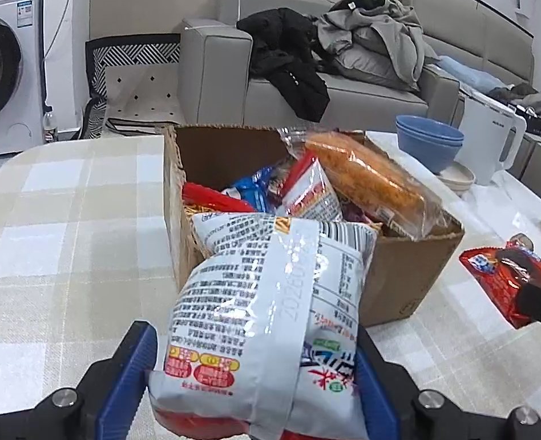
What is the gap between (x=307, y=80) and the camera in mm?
1450

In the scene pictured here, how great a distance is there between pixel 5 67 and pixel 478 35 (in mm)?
3524

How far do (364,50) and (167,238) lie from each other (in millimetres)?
1834

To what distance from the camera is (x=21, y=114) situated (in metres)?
1.320

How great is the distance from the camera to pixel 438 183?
558 millimetres

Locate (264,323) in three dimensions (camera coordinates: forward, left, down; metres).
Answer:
(0.083, 0.001, 0.025)

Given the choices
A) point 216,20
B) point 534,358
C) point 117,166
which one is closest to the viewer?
point 534,358

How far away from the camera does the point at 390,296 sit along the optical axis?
0.260 m

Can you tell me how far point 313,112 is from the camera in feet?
4.918

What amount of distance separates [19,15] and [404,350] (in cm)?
177.5

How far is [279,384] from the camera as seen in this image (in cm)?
7.8

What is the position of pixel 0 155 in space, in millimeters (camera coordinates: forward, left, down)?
(1404, 1397, -361)

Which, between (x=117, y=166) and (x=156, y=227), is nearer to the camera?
(x=156, y=227)

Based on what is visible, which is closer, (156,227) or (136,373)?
(136,373)

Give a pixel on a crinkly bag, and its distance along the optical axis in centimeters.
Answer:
[270, 324], 8.3 centimeters

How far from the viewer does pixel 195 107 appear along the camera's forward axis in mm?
1464

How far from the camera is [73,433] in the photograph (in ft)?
0.191

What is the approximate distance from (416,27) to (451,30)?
103.3cm
